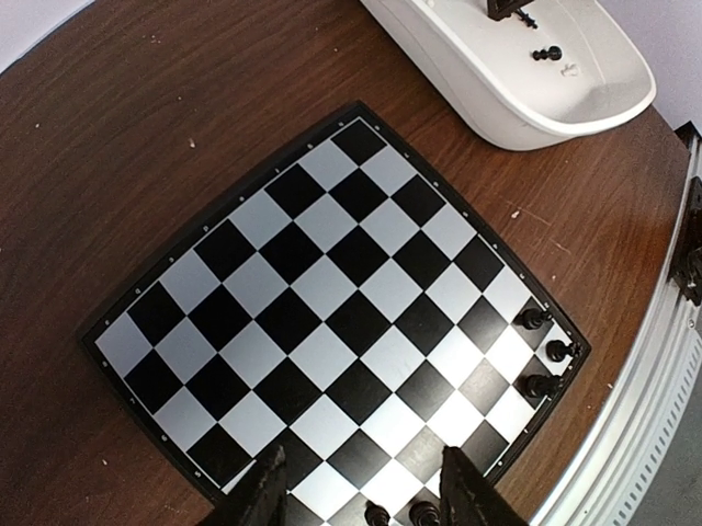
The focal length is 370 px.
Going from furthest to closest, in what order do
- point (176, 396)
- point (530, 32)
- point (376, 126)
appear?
point (530, 32) > point (376, 126) > point (176, 396)

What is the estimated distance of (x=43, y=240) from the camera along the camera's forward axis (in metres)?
0.221

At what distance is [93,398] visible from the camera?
207 mm

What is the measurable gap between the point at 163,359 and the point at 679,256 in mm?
511

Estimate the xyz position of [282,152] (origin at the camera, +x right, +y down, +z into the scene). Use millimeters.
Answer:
(-57, -87, 253)

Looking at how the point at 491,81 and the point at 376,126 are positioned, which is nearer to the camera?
the point at 491,81

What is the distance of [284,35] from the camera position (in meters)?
0.297

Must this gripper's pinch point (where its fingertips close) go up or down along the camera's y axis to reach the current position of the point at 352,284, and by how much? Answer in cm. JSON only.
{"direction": "up", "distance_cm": 4.6}

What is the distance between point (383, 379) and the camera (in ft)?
0.755

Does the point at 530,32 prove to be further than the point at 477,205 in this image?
Yes

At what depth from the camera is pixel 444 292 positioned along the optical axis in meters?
0.250

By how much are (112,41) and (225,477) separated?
41.1 centimetres

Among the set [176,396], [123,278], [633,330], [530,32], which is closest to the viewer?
[176,396]

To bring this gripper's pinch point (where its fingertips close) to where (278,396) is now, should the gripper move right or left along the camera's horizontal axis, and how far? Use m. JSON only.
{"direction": "left", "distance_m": 0.053}

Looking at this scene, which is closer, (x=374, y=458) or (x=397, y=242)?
(x=374, y=458)

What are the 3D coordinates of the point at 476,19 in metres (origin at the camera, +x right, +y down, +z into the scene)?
(0.134, -0.295, 0.344)

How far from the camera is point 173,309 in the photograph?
0.217 metres

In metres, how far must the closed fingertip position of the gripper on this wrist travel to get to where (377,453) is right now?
0.141

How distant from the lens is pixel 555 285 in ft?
0.941

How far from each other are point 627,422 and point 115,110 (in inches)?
21.79

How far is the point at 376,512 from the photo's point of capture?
208 millimetres

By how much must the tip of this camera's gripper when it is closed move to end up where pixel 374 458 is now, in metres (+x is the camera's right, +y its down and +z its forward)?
(0.008, 0.066, 0.125)

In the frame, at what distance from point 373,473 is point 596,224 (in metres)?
0.302

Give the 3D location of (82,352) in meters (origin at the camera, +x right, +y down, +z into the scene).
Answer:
(-0.202, 0.057, 0.212)

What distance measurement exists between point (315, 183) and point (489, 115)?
144 mm

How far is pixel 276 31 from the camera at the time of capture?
11.69 inches

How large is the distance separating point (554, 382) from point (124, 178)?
35.4cm
